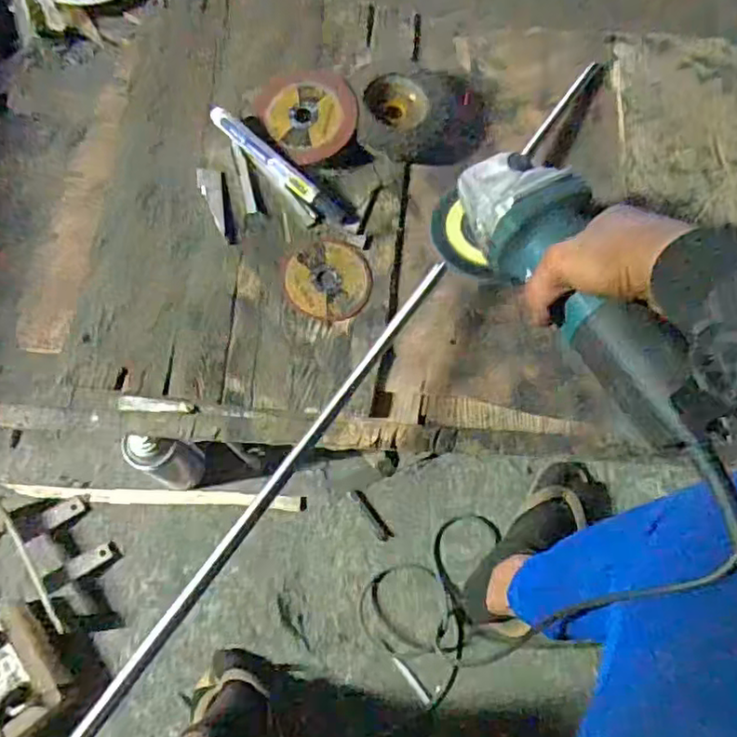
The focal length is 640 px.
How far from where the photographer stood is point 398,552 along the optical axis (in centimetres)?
85.6

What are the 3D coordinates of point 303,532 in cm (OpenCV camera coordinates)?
(-8.7, 22.1, 86.1)

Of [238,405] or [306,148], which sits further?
[306,148]

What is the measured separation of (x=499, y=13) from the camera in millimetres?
658

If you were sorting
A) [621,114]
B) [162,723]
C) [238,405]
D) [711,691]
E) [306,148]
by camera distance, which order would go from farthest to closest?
[162,723], [621,114], [306,148], [238,405], [711,691]

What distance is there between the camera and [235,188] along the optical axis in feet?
1.739

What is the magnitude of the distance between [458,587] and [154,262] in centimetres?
57.1

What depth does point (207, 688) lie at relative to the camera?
0.769 metres

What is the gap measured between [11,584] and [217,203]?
1.946ft

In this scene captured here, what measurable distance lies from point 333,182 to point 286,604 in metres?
0.559

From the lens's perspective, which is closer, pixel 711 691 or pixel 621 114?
pixel 711 691

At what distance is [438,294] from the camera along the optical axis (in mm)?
534

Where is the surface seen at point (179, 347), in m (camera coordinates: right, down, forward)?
(-0.147, -0.016, 0.495)

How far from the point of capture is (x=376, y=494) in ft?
2.877

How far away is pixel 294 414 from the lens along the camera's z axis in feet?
1.638

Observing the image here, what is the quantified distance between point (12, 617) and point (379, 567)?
1.508 feet

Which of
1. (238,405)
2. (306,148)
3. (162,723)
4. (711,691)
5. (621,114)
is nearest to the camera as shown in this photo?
(711,691)

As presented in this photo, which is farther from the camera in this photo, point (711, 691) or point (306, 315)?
point (306, 315)

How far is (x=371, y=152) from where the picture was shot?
0.551 m

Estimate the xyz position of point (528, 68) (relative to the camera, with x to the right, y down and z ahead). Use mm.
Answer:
(157, -295, 627)

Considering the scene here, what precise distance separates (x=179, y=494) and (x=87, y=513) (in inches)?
4.70

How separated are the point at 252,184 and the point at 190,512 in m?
0.511

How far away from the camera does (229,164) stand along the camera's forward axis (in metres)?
0.536
